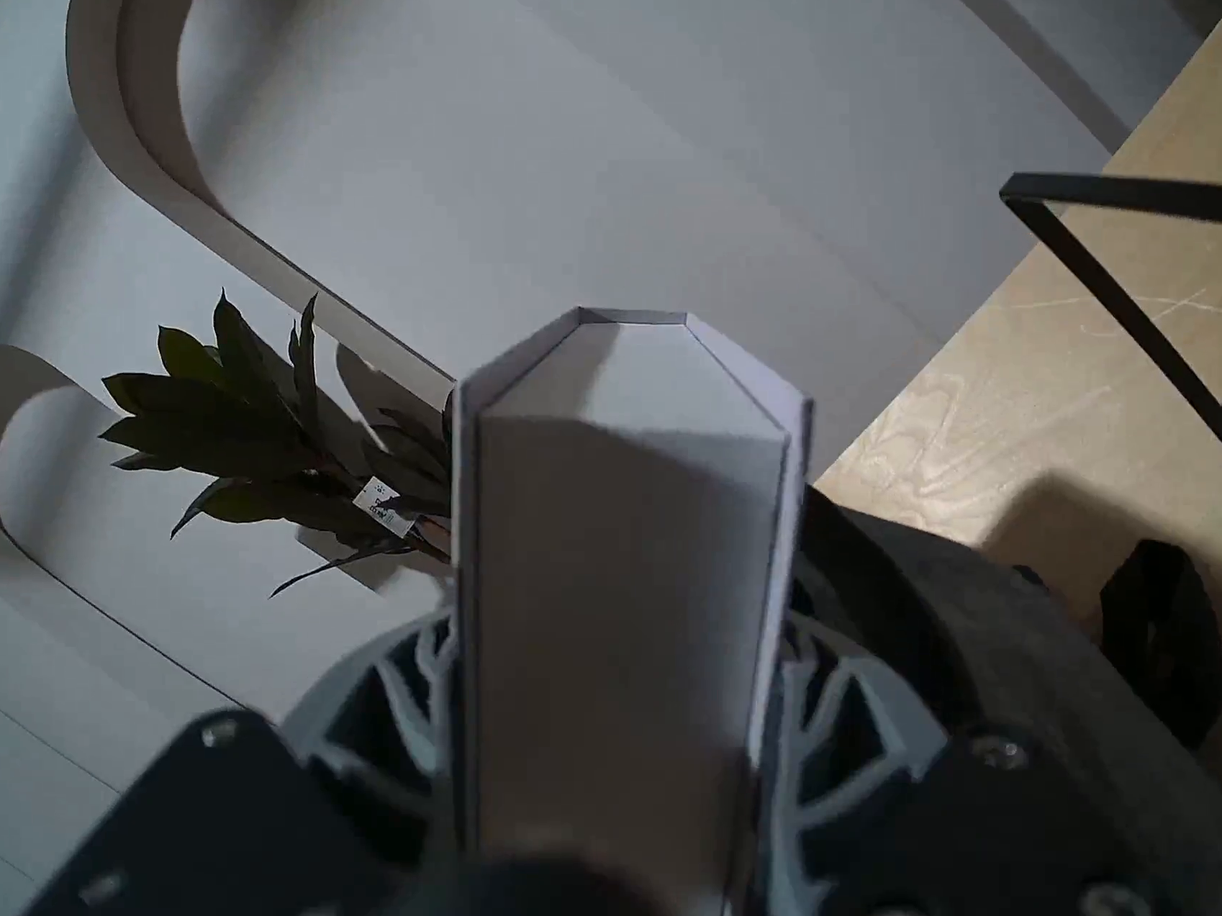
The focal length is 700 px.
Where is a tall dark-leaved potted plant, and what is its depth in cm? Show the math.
Position in the image: (232, 410)
Opposite edges: (160, 358), (419, 552)
Span in the image = √((419 − 160)² + (552 − 358)²) = 324 px
Actual span ≈ 62.8 cm
Depth = focal length × actual span ÷ span in the image = 700 × 62.8 ÷ 324 = 135.7 cm
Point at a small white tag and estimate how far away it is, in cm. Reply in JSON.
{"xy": [378, 489], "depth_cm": 142.1}
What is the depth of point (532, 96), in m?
1.481
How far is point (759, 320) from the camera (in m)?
1.621
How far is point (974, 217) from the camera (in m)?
1.351
